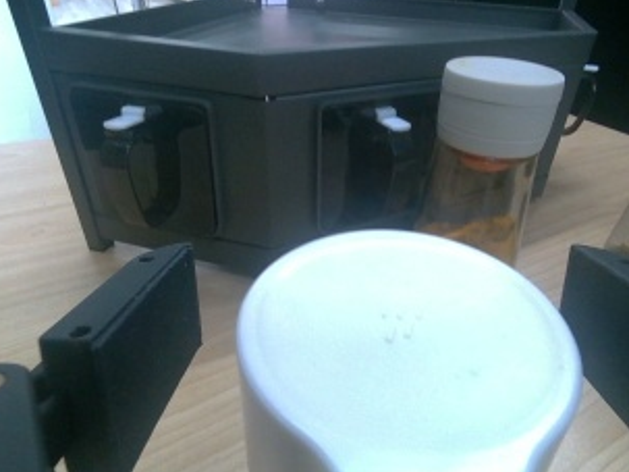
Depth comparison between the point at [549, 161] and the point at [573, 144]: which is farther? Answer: Between the point at [549, 161] and the point at [573, 144], the more distant from the lens is the point at [573, 144].
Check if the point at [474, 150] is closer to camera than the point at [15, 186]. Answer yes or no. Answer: Yes
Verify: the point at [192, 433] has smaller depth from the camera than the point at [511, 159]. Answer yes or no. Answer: No
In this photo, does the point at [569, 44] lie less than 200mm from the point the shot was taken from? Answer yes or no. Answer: No
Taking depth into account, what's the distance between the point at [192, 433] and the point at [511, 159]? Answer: The segment joining the point at [192, 433] and the point at [511, 159] has a length of 166mm.
